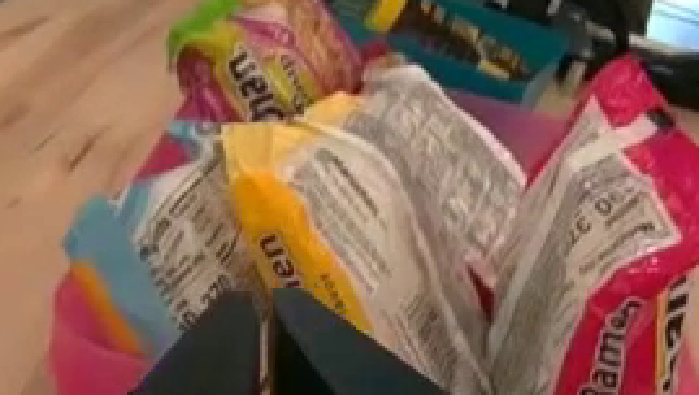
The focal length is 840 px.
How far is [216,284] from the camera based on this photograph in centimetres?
22.7

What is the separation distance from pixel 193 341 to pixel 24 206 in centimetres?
30.5

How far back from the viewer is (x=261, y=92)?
33.8 cm

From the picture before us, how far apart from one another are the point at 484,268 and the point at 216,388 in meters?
0.225

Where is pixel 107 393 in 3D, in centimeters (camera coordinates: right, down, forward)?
(-6.2, 5.1, 21.0)

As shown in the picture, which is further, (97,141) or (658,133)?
(97,141)

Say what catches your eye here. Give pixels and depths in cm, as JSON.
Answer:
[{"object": "packets", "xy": [398, 227], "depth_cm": 26.4}]

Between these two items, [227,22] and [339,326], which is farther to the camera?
[227,22]

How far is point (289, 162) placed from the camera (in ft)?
0.781

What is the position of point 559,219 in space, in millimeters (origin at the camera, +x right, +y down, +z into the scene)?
(60, 6, 261)

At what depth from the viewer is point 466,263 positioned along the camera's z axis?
0.959 ft

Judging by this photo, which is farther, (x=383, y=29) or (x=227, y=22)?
(x=383, y=29)

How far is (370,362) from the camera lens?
8.5 cm

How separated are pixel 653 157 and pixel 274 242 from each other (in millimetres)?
111

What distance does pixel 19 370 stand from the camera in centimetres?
28.1

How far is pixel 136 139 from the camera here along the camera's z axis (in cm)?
44.6

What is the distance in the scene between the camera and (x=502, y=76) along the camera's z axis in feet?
1.773
